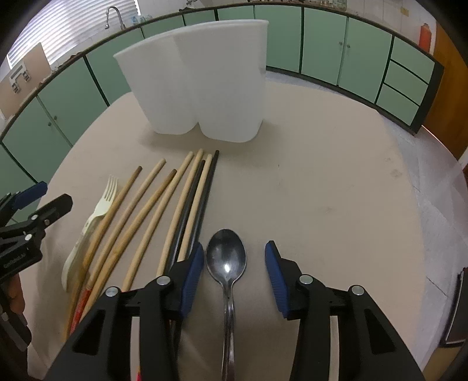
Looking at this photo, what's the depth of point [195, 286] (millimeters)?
92 mm

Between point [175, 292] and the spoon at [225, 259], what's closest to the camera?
Point [175, 292]

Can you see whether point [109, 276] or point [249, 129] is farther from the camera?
Point [249, 129]

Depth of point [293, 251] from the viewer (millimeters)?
120 mm

